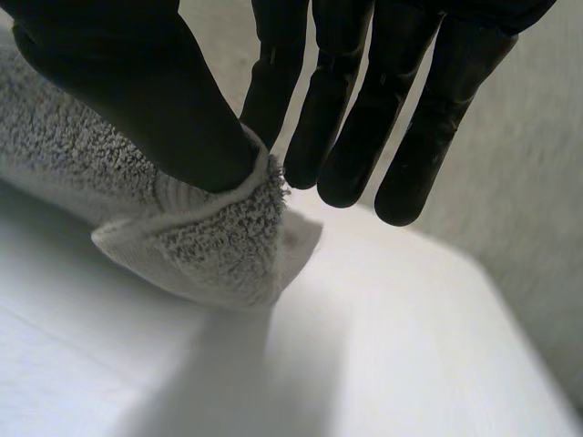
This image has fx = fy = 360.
depth of pixel (516, 133)
Use metres. No need to be exact. Just the number.
=> 0.60
Give me the depth of pixel (518, 215). Use metres. No need to be exact. Just the number.
=> 0.64
Is pixel (581, 199) or pixel (543, 354) the nearer one?
=> pixel (581, 199)
Is distance camera to pixel (507, 301) smaller than 2 m?
=> yes
Calculate the distance from pixel (477, 177) to pixel (518, 215). Use metres. No need to be exact. Just the number.
=> 0.10
what's the real distance pixel (581, 199) to pixel (543, 354)
Use metres. No need to be exact. Just the number.
=> 0.32
Taking 0.41 m as the threshold, is pixel (477, 177) beyond it from the camera?
=> yes
How far is pixel (468, 190) from where the picture was taken? Use metres. No need to be exact. Just the number.
=> 0.65
